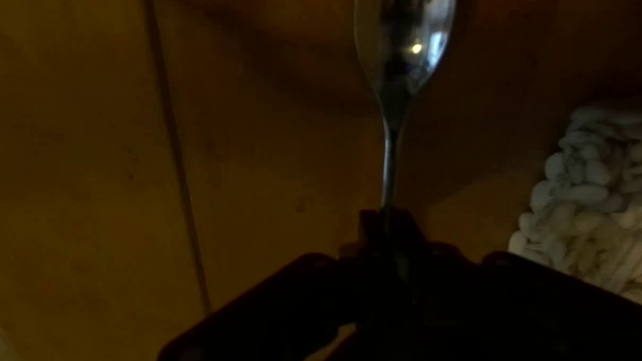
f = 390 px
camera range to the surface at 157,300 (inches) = 6.9
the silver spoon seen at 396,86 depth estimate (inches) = 5.6
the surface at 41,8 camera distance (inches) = 4.1
